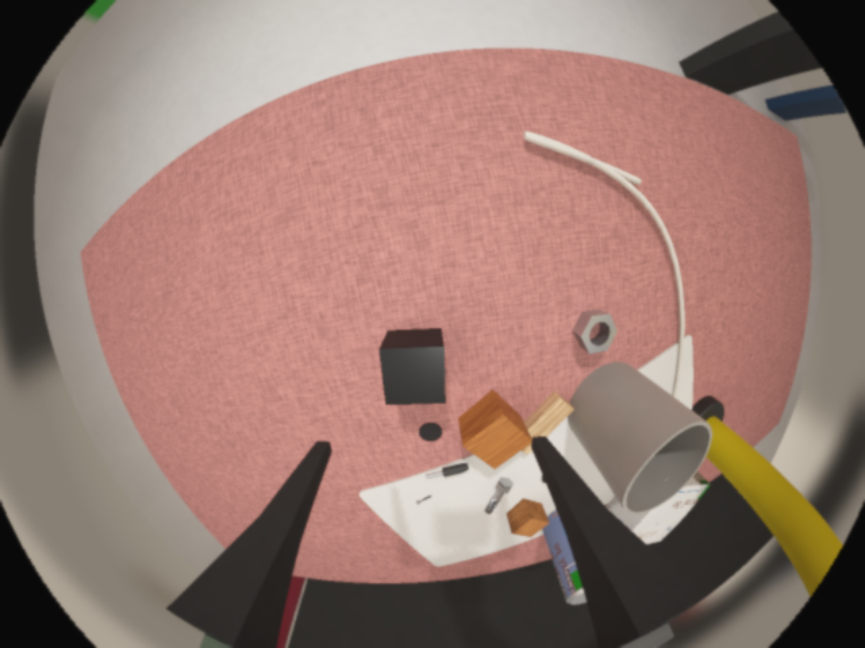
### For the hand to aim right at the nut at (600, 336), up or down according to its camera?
Up, in its own frame.

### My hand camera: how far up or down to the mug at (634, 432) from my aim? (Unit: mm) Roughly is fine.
A correction of 24 millimetres down.

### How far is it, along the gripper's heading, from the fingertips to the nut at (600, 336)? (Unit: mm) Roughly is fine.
Still 102 millimetres.

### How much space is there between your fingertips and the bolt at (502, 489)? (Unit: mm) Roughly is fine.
Approximately 180 millimetres.

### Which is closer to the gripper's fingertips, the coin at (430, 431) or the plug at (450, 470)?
It's the coin.

